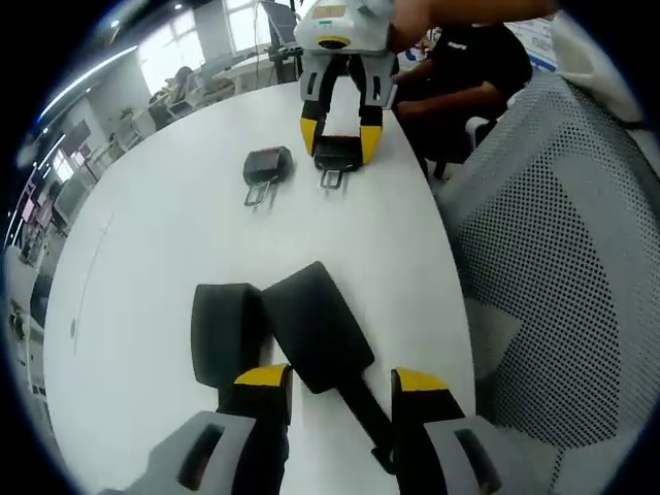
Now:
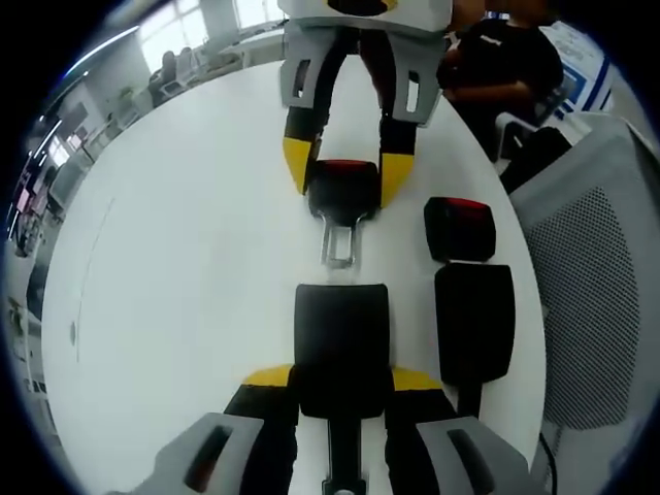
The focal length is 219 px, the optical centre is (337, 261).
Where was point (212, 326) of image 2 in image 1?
[161, 316]
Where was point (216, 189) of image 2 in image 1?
[175, 215]
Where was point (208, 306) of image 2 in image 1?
[160, 302]
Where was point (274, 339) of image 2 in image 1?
hidden
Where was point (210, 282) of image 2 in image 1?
[163, 284]
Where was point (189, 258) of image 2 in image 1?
[153, 268]
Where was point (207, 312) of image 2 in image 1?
[159, 306]
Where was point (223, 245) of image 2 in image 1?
[174, 258]
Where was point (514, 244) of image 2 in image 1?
[428, 245]
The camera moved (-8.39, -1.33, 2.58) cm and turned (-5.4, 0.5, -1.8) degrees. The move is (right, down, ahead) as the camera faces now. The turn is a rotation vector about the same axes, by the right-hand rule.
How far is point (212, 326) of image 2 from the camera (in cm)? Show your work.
Match in image 1: (161, 316)
Lens distortion: too large to triangulate
Estimated depth: about 13.2 cm
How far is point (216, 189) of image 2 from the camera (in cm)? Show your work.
Match in image 1: (175, 215)
Lens distortion: too large to triangulate
Estimated depth: about 17.8 cm
